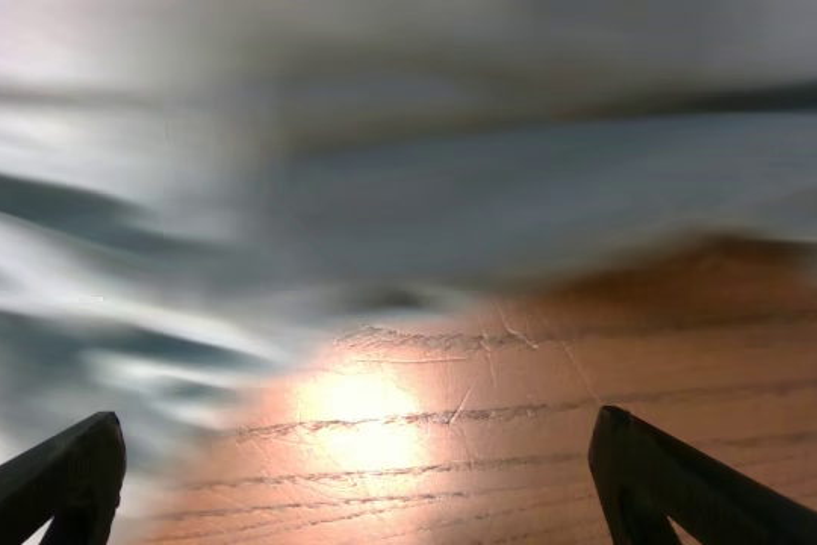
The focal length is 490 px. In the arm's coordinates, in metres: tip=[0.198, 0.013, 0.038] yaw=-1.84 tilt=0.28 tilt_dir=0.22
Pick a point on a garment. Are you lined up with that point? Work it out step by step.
Garment: at (194, 180)
Where the gripper would land: (376, 357)
Gap right in the image ≈ -0.053 m
Gap up in the image ≈ 0.051 m
Image right, in the arm's axes = (cos(yaw), sin(yaw)) = (cos(-1.84), sin(-1.84)) = (-0.266, -0.964)
Image up, in the arm's axes = (-sin(yaw), cos(yaw)) = (0.964, -0.266)
Move = gap right * image right + gap up * image up = -0.053 * (-0.266, -0.964) + 0.051 * (0.964, -0.266) = (0.063, 0.038) m
Goal = tip + move = (0.198, 0.013) + (0.063, 0.038) = (0.261, 0.051) m
Length of the move = sqrt(0.063^2 + 0.038^2) = 0.074 m
Lined up (within 0.02 m)? 0.074 >= 0.02, so no
